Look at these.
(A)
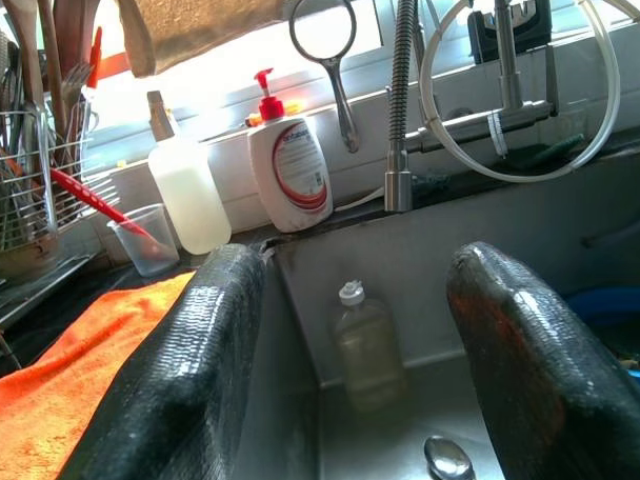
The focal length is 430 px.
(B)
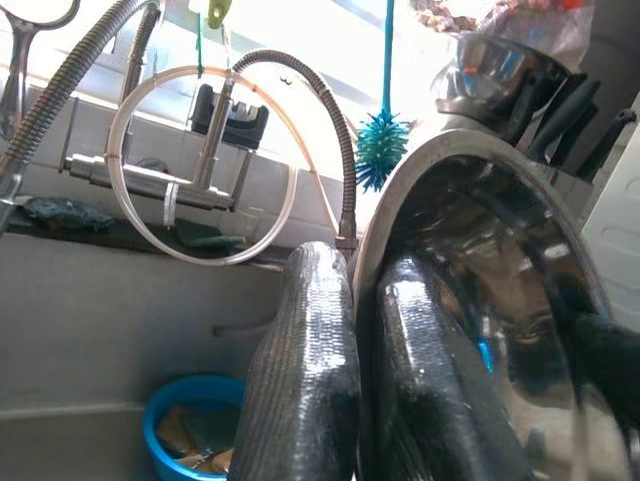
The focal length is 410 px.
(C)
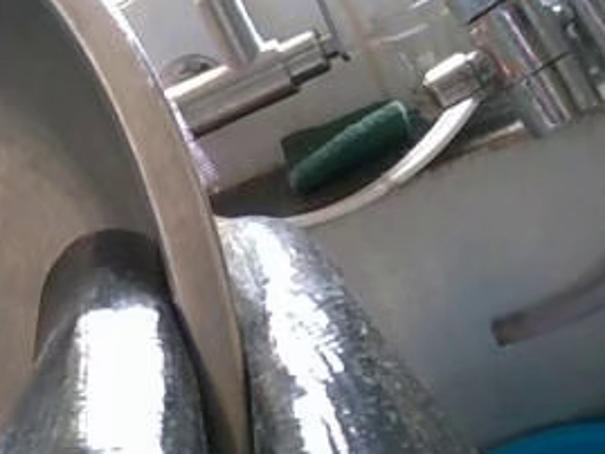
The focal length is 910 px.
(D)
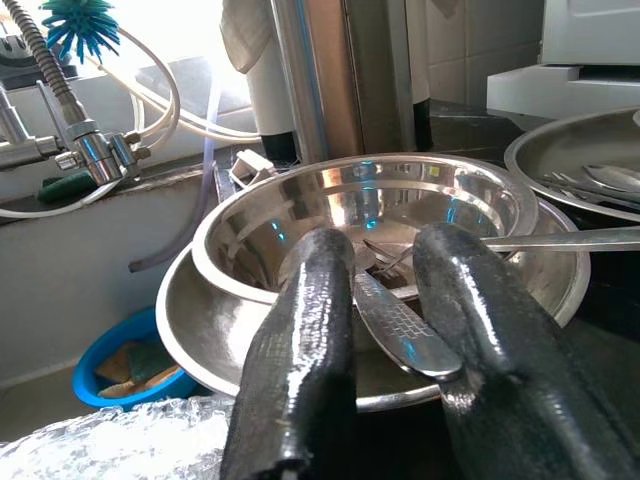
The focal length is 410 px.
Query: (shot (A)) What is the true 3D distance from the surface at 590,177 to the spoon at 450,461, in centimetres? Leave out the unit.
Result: 36.3
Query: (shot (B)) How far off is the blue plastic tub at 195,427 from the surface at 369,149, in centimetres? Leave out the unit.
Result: 39.0
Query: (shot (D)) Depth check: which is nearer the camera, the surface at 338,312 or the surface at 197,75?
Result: surface at 338,312
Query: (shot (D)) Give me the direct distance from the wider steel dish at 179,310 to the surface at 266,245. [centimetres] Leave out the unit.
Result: 5.4
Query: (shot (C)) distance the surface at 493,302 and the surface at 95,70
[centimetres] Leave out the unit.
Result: 42.0
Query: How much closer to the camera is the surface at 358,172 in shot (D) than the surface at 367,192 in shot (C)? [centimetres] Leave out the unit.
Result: 22.6
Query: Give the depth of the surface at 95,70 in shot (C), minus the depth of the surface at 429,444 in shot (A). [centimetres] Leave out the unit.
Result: -36.0
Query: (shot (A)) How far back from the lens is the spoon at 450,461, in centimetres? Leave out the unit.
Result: 42.0
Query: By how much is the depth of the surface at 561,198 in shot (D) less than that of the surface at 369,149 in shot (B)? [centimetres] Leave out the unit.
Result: 22.9
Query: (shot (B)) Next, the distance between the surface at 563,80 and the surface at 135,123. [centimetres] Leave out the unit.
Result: 51.5
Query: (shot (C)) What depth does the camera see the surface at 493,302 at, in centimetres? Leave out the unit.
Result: 48.3
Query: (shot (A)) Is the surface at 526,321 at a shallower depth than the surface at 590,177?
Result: yes
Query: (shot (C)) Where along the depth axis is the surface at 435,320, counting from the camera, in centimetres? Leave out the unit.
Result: 49.0
